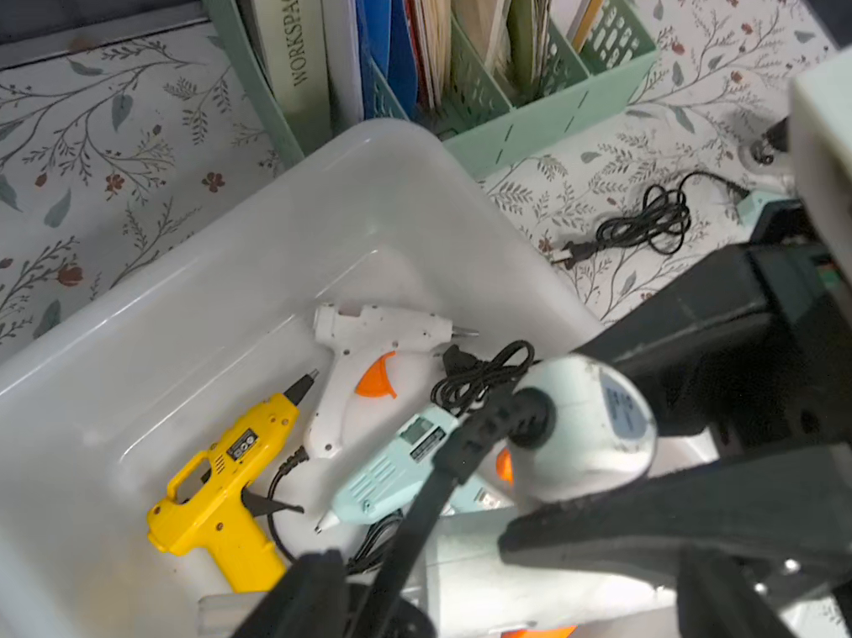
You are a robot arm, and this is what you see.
- What's the lateral misalignment of the yellow gun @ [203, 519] relative to the jaws (mm)? Format: JSON Use signs: + is right.
- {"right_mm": -187}
- How far ahead of your fingertips is the yellow gun, counting only the way the gripper faces (mm)? Format: JSON
- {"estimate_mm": 185}
